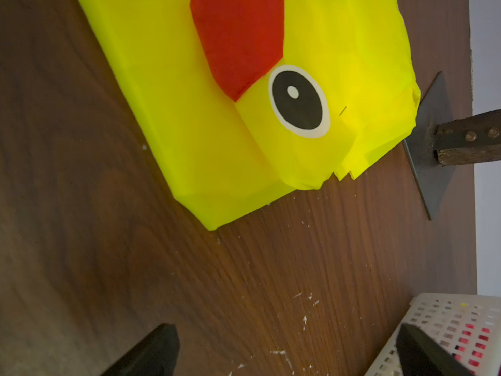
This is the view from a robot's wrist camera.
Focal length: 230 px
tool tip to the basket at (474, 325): 0.248 m
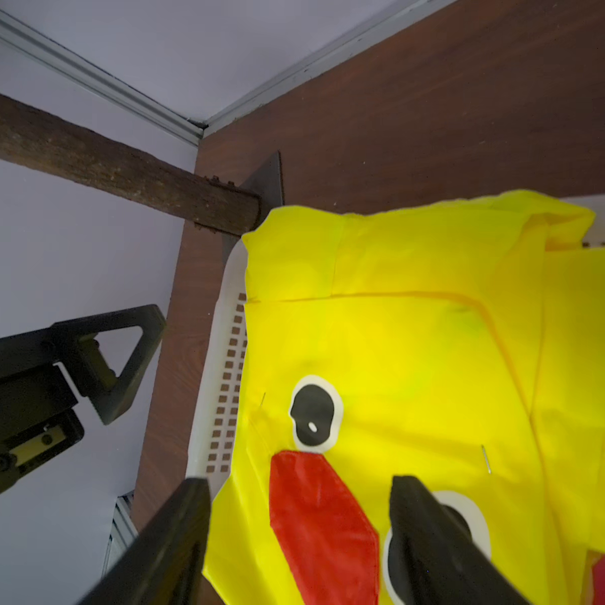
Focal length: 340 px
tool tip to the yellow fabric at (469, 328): 0.102 m
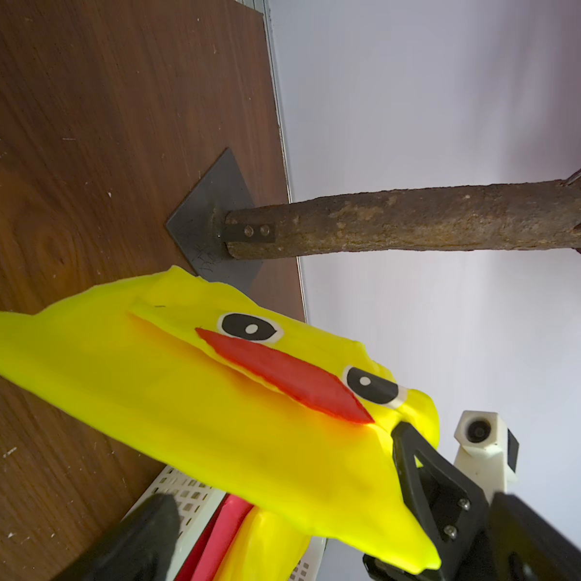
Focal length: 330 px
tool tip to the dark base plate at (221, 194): 0.364 m
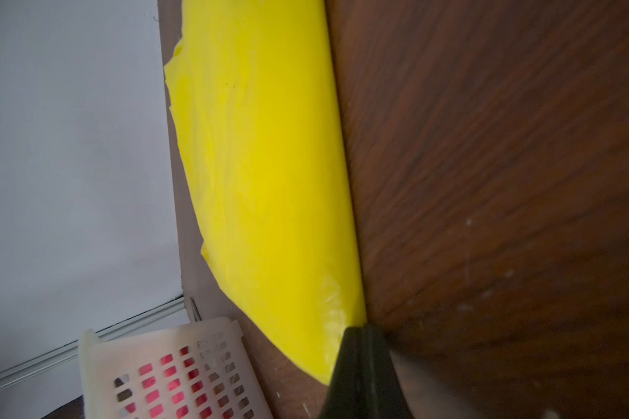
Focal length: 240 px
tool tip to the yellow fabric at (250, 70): 0.108 m
